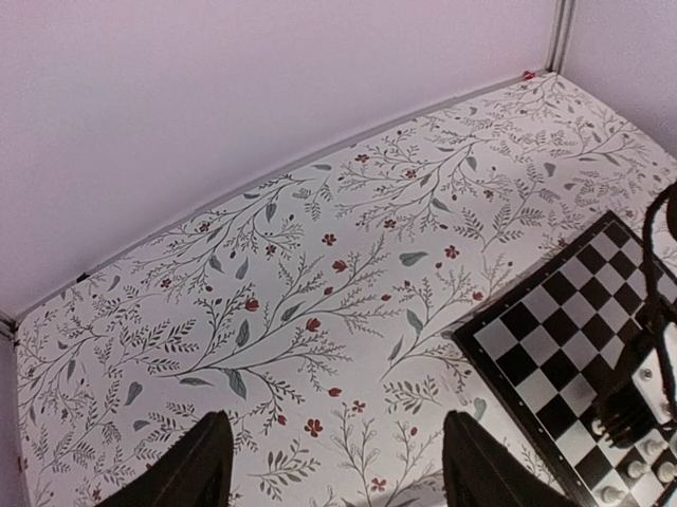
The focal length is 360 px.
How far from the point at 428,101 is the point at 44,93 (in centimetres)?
56.1

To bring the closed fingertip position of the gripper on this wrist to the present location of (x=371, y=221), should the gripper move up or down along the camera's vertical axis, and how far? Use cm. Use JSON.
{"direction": "up", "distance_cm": 8.5}

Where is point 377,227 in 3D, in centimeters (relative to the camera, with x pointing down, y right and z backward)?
(-2.5, 4.9, -42.3)

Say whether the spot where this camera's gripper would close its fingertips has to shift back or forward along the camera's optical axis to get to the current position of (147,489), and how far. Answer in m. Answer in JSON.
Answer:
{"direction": "back", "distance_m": 0.040}

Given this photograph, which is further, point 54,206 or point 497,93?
point 497,93

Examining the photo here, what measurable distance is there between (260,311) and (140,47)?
0.322m

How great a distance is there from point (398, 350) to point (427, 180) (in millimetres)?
233

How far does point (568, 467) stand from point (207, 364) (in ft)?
1.196

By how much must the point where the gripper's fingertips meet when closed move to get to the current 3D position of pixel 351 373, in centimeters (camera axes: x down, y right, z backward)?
(6.6, 1.5, -23.5)

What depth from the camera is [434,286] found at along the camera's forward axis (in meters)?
0.369

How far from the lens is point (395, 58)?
18.79 inches

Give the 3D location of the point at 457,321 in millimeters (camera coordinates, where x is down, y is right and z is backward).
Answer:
(73, 122, -343)

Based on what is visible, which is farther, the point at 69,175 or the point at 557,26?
the point at 557,26

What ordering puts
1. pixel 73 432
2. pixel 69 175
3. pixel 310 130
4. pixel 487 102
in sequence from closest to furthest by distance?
pixel 73 432 < pixel 69 175 < pixel 310 130 < pixel 487 102

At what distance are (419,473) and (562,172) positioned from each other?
0.428 m

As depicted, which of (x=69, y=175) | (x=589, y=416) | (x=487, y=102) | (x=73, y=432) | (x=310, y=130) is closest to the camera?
(x=589, y=416)

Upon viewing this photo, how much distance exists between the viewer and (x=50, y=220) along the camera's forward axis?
1.256 ft

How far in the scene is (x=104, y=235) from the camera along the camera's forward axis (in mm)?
447

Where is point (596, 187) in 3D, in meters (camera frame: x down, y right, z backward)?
(-0.087, 0.367, -0.414)

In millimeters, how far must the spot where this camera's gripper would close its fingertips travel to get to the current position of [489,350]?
257

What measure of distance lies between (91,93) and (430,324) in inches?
17.44

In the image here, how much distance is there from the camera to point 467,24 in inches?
18.97

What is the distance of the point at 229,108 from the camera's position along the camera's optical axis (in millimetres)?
420

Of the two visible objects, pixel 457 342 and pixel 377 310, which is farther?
pixel 377 310

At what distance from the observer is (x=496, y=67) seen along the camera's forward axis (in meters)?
0.578

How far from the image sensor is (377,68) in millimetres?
477

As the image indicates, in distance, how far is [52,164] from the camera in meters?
0.339
